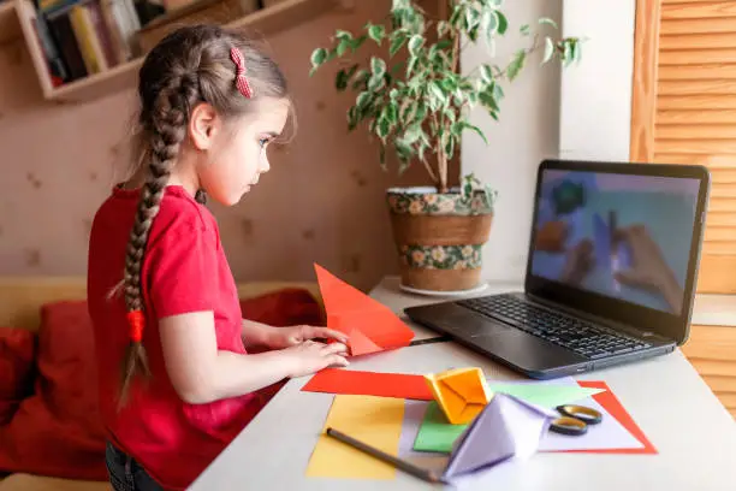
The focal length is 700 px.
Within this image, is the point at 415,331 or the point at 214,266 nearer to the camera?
the point at 214,266

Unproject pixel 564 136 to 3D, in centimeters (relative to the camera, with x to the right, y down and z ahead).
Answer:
(38, -21, 136)

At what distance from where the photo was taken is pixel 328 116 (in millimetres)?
1683

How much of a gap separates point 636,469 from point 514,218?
0.85 meters

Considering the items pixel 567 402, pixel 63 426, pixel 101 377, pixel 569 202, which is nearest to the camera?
pixel 567 402

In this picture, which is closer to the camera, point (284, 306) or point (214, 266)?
point (214, 266)

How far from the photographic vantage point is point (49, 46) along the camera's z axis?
1.78m

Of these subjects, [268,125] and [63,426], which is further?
[63,426]

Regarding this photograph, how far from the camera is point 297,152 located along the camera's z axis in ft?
5.63

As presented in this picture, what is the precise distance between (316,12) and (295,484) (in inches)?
49.6

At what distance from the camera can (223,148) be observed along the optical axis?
916 millimetres

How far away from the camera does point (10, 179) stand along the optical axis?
6.39 ft

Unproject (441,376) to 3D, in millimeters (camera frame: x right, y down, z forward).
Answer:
(81, 143, 768)

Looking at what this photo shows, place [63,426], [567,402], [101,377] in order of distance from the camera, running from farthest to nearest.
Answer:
[63,426]
[101,377]
[567,402]

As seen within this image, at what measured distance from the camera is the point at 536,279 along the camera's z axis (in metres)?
1.26

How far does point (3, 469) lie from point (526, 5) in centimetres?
139

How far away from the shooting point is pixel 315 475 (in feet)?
2.11

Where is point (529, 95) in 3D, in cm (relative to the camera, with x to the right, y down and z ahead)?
(32, -30, 139)

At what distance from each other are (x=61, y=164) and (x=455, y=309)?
1.27 m

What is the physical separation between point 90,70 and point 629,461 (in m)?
1.60

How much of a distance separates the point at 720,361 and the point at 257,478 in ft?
3.18

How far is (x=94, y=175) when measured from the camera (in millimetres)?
1888

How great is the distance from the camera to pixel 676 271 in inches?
38.4
